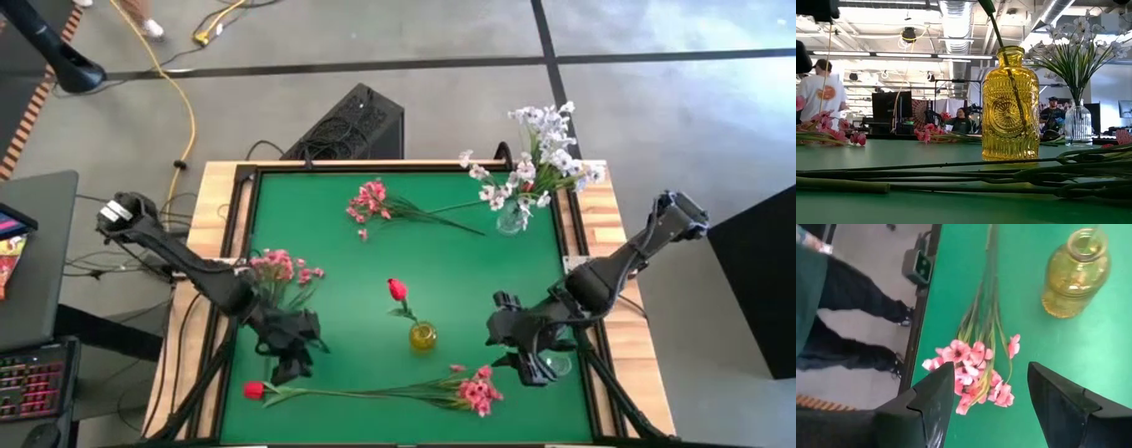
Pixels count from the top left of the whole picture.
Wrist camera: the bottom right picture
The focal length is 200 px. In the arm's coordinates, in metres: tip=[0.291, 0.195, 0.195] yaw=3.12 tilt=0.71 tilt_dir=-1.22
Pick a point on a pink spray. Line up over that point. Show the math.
Pink spray: pixel (973, 368)
Where the gripper would land: (1020, 387)
Gap right in the image ≈ -0.053 m
Gap up in the image ≈ 0.022 m
Image right, in the arm's axes = (cos(yaw), sin(yaw)) = (cos(3.12), sin(3.12)) = (-1.000, 0.022)
Image up, in the arm's axes = (-sin(yaw), cos(yaw)) = (-0.022, -1.000)
Move = gap right × image right + gap up × image up = -0.053 × (-1.000, 0.022) + 0.022 × (-0.022, -1.000) = (0.053, -0.023) m
Target = tip + move = (0.291, 0.195) + (0.053, -0.023) = (0.344, 0.172) m
Length of the move = √(0.053² + (-0.023)²) = 0.058 m
Lined up before the move (within 0.02 m)? 0.058 ≥ 0.02, so no
